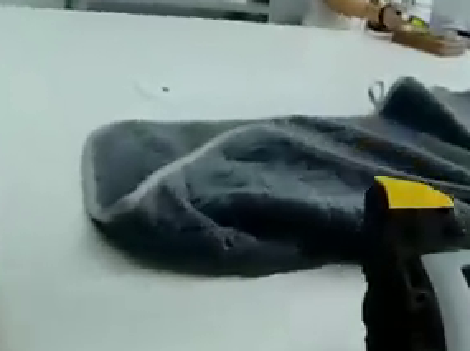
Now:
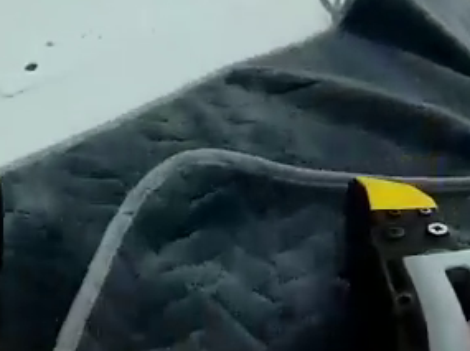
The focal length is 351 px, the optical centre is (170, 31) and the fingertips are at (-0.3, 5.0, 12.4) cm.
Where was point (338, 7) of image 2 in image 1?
[380, 100]
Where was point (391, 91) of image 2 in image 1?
[404, 144]
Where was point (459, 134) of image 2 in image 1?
[454, 175]
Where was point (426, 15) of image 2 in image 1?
[442, 108]
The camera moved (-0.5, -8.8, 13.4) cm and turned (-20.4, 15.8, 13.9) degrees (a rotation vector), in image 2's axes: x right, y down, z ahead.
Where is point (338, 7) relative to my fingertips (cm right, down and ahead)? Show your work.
Same point in image 1: (380, 100)
Lens distortion: too large to triangulate
Depth ~ 31.8 cm
Right of the camera ~ 16.7 cm
Down from the camera ~ -2.3 cm
From the fingertips = (right, down, depth) - fingertips = (16.7, -2.3, 31.8) - (-0.3, 5.0, 12.4) = (17.0, -7.3, 19.4) cm
If I closed now, would that point be between the fingertips? no
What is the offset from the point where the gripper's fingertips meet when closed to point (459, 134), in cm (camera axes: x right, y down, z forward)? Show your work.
Same point in image 1: (454, 175)
Lens distortion: significant, but it mostly cancels in the depth
Without the rotation = (454, 175) rotated by (20.4, -15.8, -13.9) degrees = (319, -15)
Parallax in y = -15 - 134 = -149 px
Pixels from centre = -15 - 31 = -46 px
Depth = (focal length * move down - pixels from centre * move ahead) / parallax = (351 * (-8.8) - (-46) * 13.4) / (-149) = (-3088.8 - (-616.4)) / (-149) = -2472.4 / (-149) = 16.6 cm
Right of the camera ~ 19.3 cm
Down from the camera ~ 6.9 cm
From the fingertips = (right, down, depth) - fingertips = (19.3, 6.9, 16.6) - (-0.3, 5.0, 12.4) = (19.6, 1.9, 4.2) cm
If I closed now, would that point be between the fingertips? no
